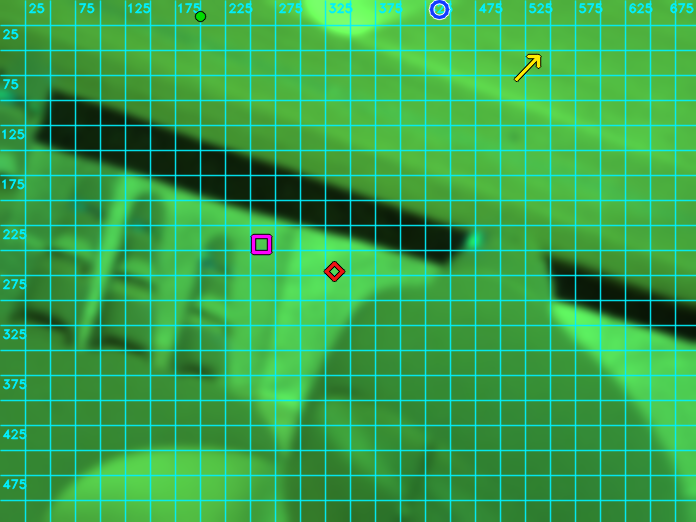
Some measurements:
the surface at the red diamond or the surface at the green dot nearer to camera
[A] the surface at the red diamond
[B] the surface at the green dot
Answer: [B] the surface at the green dot
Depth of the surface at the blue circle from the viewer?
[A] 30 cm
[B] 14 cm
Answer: [A] 30 cm
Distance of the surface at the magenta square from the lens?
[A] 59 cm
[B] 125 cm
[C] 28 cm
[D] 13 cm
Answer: [A] 59 cm
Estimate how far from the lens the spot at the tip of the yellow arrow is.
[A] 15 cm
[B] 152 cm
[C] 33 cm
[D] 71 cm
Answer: [C] 33 cm
